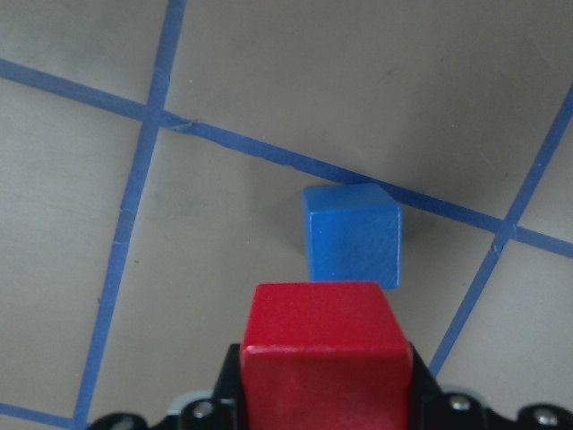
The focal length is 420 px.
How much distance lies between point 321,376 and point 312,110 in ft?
0.550

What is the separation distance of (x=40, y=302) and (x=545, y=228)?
342mm

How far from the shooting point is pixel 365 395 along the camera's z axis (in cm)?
12.1

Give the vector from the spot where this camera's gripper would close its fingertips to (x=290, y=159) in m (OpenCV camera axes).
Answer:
(-0.010, -0.092, 0.096)

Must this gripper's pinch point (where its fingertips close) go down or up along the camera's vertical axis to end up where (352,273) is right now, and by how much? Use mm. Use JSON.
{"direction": "up", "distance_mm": 26}

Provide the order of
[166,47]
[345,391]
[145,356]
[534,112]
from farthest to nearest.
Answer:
[145,356]
[534,112]
[166,47]
[345,391]

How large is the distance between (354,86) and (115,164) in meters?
0.151

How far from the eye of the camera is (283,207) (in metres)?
0.265

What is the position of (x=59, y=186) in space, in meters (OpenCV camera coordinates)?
(-0.140, -0.017, 0.254)

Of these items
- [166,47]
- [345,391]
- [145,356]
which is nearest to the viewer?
[345,391]

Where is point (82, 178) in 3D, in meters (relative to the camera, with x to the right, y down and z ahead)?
(-0.125, -0.022, 0.253)

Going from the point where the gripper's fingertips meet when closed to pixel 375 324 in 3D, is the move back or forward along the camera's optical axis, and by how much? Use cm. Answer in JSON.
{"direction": "back", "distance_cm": 3.0}

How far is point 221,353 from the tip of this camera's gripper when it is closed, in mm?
155

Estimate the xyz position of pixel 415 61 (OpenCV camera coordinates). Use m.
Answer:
(0.074, -0.089, 0.242)

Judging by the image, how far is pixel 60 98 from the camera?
23.9 cm

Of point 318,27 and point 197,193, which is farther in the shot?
point 197,193

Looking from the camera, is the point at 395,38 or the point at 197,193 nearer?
the point at 395,38

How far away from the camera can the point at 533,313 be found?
0.299 metres

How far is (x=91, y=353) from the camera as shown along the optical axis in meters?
0.292

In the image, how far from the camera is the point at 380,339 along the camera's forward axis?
0.123m

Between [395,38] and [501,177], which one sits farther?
[501,177]

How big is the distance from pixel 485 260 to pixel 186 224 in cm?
20.2

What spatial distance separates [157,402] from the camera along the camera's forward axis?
1.009ft

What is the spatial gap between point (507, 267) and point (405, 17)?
0.178 meters

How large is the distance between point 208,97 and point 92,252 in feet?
0.409

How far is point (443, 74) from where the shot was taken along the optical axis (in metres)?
0.245

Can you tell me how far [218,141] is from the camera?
0.251m
